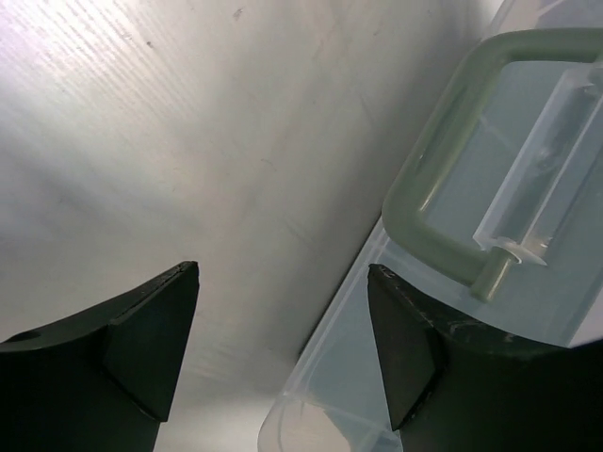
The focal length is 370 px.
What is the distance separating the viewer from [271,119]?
238 mm

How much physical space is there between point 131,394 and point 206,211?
15.2 cm

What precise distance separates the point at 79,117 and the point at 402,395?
17.4 cm

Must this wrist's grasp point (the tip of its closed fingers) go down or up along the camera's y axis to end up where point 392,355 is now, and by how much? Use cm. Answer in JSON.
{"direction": "down", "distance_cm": 2.1}

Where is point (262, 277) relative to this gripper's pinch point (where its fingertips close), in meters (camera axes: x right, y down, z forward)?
(-0.020, 0.021, 0.143)

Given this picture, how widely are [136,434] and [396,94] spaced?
301 mm

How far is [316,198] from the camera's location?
297 mm

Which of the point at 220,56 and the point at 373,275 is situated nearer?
the point at 373,275

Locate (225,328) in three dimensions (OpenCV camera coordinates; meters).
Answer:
(-0.054, 0.077, 0.289)

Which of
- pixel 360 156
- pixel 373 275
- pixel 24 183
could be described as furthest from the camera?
pixel 360 156

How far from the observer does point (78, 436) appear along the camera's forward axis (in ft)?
0.241

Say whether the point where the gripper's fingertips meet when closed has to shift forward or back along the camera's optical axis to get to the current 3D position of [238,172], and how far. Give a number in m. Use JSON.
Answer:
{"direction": "forward", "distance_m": 0.089}

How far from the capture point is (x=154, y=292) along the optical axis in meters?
0.108

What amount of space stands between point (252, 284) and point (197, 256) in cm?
6.1

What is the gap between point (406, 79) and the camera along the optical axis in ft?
1.025

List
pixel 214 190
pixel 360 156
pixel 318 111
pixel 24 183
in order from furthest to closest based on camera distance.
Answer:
pixel 360 156 > pixel 318 111 > pixel 214 190 > pixel 24 183

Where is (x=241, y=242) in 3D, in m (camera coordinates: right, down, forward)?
(-0.037, 0.009, 0.263)

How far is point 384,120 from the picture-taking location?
0.315 m

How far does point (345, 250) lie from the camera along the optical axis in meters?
0.355

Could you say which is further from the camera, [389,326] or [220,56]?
[220,56]

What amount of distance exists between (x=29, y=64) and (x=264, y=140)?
12.8 cm

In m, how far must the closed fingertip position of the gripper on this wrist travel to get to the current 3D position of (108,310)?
0.070

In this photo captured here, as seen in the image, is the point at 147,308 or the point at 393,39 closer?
the point at 147,308

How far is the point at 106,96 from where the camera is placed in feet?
0.563

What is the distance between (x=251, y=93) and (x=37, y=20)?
10.8cm

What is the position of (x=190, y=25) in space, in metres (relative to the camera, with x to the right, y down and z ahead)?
(-0.052, -0.102, 0.184)

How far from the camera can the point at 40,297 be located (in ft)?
0.615
